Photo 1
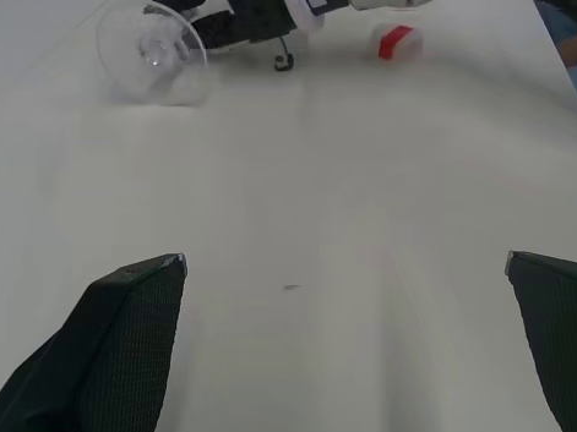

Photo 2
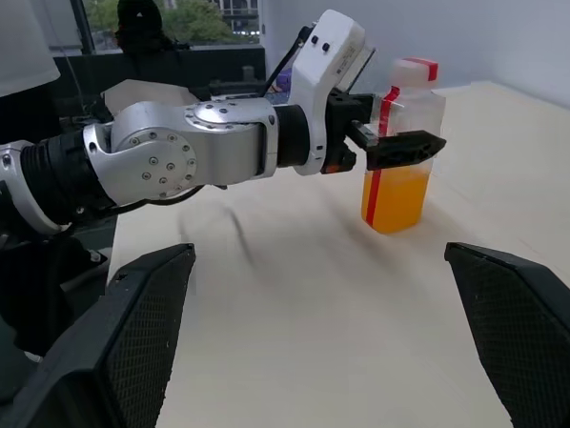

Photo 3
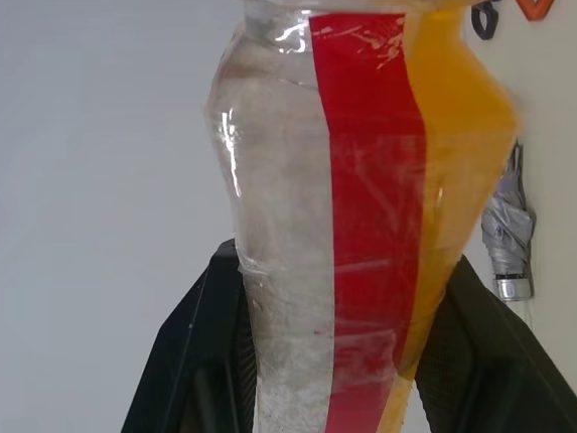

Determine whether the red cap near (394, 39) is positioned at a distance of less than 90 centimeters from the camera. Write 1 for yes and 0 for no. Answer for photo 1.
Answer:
1
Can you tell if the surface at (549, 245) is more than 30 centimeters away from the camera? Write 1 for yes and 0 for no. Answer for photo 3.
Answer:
1
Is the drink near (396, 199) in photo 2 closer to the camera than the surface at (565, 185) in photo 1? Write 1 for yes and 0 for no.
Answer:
0
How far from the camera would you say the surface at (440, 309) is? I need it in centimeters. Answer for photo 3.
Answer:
roughly 6.7 centimeters
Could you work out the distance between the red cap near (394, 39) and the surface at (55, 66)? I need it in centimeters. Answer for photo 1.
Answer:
roughly 25.7 centimeters
